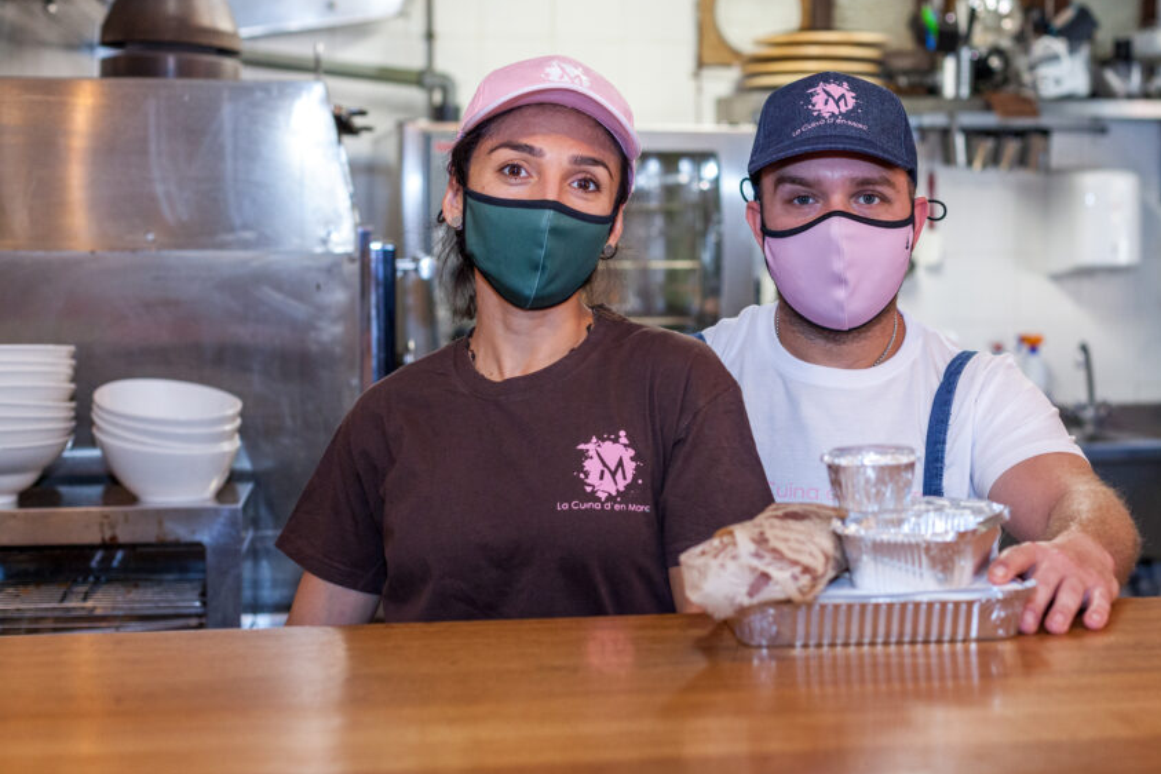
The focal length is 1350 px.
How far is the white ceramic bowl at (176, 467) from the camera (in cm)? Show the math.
Edges: (94, 435), (240, 446)
Physical size ≈ 26.1 cm
Size in pixels = sqrt((240 - 94)^2 + (446 - 435)^2) = 146 px
Distance = focal length * physical size / size in pixels = 1350 * 26.1 / 146 = 241.3 cm
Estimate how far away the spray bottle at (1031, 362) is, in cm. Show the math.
Edges: (1037, 332), (1049, 400)
Physical size ≈ 24.4 cm
Size in pixels = sqrt((1049 - 1037)^2 + (400 - 332)^2) = 69 px
Distance = focal length * physical size / size in pixels = 1350 * 24.4 / 69 = 477.4 cm
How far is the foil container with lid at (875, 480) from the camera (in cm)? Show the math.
Edges: (822, 460), (917, 460)
Physical size ≈ 8.2 cm
Size in pixels = 917 - 822 = 95 px
Distance = focal length * physical size / size in pixels = 1350 * 8.2 / 95 = 116.5 cm
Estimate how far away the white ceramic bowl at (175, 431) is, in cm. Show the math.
Edges: (93, 425), (239, 433)
Physical size ≈ 25.8 cm
Size in pixels = sqrt((239 - 93)^2 + (433 - 425)^2) = 146 px
Distance = focal length * physical size / size in pixels = 1350 * 25.8 / 146 = 238.6 cm
